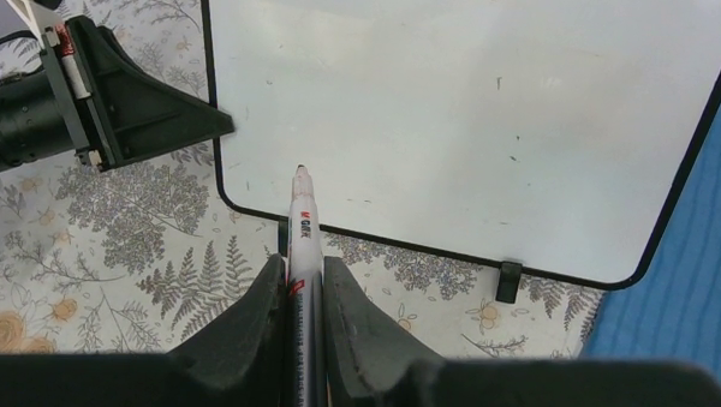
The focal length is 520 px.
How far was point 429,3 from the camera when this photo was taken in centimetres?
29.3

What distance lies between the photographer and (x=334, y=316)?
0.327 ft

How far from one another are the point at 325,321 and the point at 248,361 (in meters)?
0.044

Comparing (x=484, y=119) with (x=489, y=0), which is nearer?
(x=489, y=0)

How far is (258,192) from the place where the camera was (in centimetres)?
38.9

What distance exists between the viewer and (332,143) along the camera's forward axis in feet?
1.155

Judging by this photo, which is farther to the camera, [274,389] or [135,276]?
[135,276]

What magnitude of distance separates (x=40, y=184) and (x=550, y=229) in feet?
1.439

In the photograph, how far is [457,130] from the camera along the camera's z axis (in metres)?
0.325

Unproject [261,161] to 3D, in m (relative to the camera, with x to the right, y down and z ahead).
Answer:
(-0.073, -0.031, 0.374)

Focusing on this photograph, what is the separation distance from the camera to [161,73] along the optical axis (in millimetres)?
506

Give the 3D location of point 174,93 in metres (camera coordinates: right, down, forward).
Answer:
(-0.127, -0.076, 0.345)

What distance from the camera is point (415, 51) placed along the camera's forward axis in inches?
12.10

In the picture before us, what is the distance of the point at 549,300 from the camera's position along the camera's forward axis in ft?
1.241

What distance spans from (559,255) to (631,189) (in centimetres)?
6.1

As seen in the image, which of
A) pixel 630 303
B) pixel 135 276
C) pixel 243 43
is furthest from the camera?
pixel 135 276

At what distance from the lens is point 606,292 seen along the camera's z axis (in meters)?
0.371

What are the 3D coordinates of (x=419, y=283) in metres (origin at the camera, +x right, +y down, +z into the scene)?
(0.043, 0.060, 0.391)

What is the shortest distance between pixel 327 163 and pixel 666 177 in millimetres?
202

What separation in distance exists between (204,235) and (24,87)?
0.171 metres

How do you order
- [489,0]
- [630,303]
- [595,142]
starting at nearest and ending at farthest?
[489,0]
[595,142]
[630,303]

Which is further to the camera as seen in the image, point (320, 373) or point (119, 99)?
point (119, 99)

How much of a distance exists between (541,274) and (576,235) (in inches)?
1.47
